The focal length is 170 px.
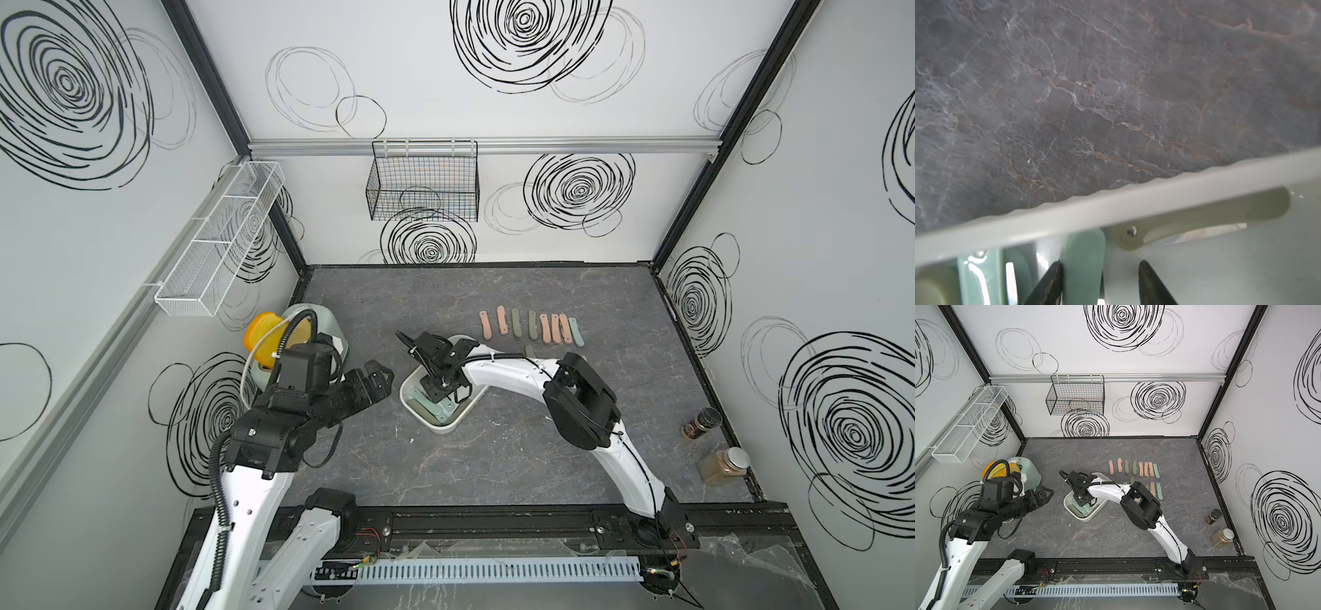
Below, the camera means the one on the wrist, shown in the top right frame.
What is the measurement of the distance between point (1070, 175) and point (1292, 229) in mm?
138

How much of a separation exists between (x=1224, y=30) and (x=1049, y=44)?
0.110 m

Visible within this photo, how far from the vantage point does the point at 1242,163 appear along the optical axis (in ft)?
0.373

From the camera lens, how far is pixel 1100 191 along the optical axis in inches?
4.04

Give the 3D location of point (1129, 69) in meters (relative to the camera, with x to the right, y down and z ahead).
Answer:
(0.006, -0.048, 0.107)

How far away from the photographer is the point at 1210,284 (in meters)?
0.107

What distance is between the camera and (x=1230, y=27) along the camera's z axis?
115 mm

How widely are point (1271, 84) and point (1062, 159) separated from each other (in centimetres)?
13.6

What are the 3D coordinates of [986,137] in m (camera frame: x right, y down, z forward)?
(-0.080, -0.008, 0.095)

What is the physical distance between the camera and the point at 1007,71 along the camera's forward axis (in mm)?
97

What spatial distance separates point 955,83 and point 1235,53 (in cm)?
17.4

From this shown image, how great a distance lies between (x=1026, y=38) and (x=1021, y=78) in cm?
2.4

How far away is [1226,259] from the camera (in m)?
0.109

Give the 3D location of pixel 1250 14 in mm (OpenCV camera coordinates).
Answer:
(83, -81, 117)

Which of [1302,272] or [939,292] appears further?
[1302,272]

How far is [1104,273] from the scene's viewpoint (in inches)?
3.96

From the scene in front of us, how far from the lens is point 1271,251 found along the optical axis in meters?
0.113

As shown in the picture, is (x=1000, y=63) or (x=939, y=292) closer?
(x=939, y=292)

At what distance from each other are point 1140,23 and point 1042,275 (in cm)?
15.3

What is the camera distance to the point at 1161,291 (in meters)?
0.070
